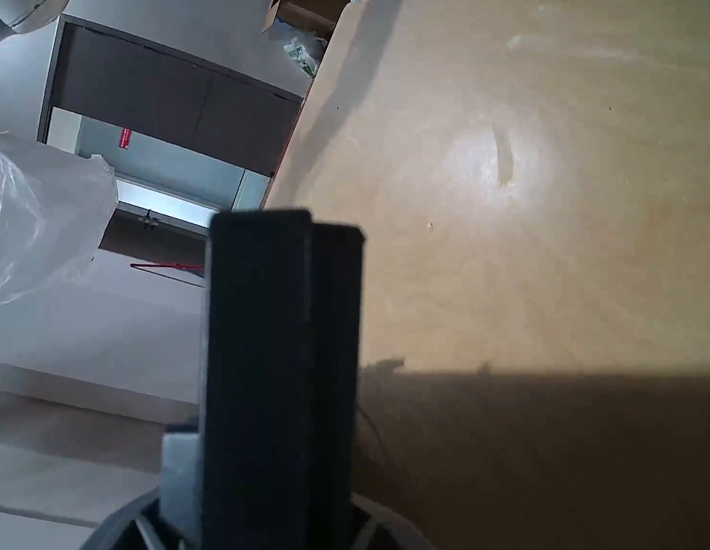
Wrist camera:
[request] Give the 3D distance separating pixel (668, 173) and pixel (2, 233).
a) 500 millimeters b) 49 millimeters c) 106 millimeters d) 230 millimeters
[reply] a)
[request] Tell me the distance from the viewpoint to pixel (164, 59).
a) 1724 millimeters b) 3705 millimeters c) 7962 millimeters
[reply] b)
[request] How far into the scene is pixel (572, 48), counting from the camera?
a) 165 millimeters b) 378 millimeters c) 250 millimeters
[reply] c)
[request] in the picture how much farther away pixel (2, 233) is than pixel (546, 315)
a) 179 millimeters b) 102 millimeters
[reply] a)
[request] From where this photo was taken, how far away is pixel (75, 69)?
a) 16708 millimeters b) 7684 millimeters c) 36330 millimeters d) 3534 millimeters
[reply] d)
